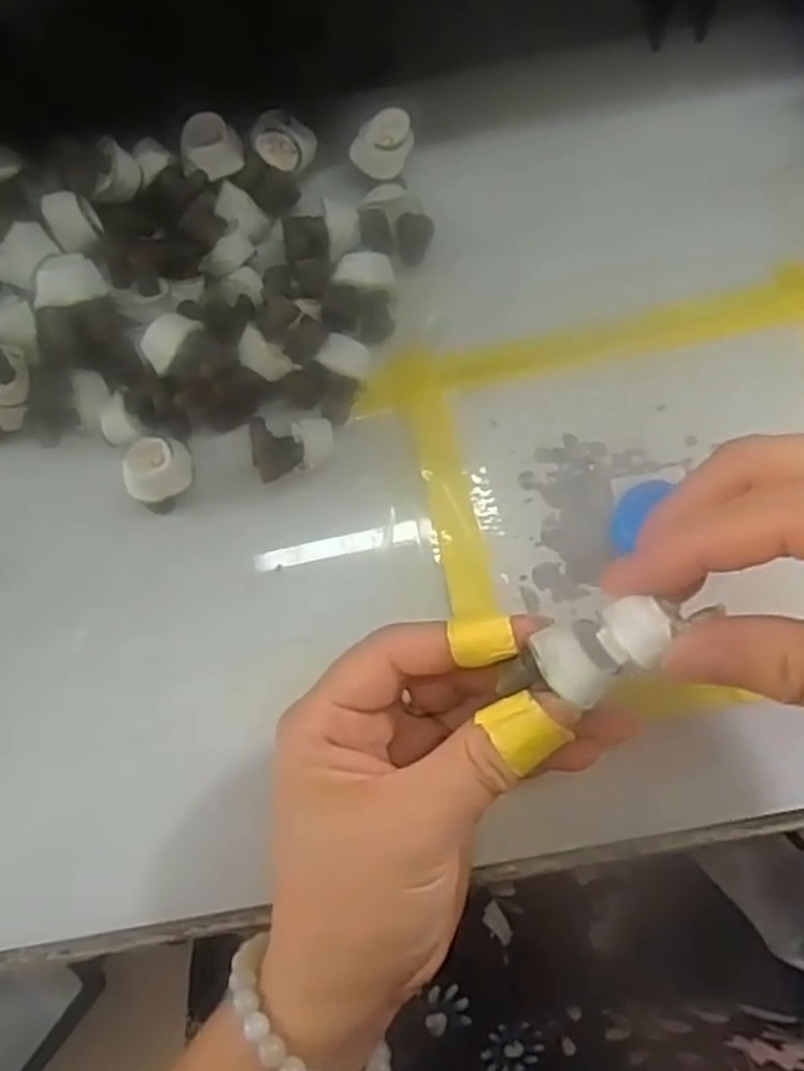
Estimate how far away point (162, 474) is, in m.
0.27
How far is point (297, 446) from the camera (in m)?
0.27
